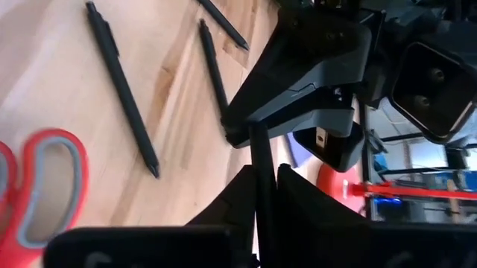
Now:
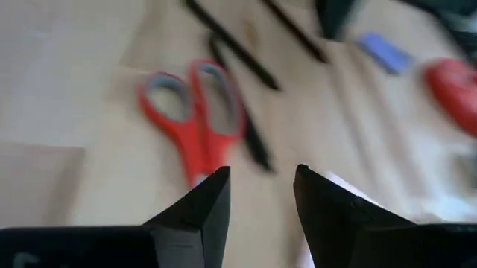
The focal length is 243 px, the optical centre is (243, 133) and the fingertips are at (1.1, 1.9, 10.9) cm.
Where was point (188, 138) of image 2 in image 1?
out of view
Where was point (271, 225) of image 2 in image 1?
out of view
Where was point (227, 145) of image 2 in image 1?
[30, 262]
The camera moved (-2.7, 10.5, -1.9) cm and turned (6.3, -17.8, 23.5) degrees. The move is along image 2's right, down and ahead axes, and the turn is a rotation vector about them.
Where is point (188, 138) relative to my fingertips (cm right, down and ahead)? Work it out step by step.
Same point in image 1: out of view, so can't triangulate
Estimated depth ≈ 16.2 cm
Right of the camera = (x - centre x) · depth / focal length = (188 - 243) · 16.2 / 243 = -3.7 cm
Down from the camera = (y - centre y) · depth / focal length = (138 - 133) · 16.2 / 243 = 0.3 cm
Offset = (right, down, depth) - fingertips = (-3.7, 0.3, 16.2) - (1.1, 1.9, 10.9) = (-4.8, -1.6, 5.3) cm
Would closing now pinch that exact spot? no
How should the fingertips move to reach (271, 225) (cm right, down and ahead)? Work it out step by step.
Same point in image 1: out of view, so can't triangulate
Estimated depth ≈ 16.4 cm
Right of the camera = (x - centre x) · depth / focal length = (271 - 243) · 16.4 / 243 = 1.9 cm
Down from the camera = (y - centre y) · depth / focal length = (225 - 133) · 16.4 / 243 = 6.2 cm
Offset = (right, down, depth) - fingertips = (1.9, 6.2, 16.4) - (1.1, 1.9, 10.9) = (0.8, 4.3, 5.5) cm
Would closing now pinch that exact spot? no
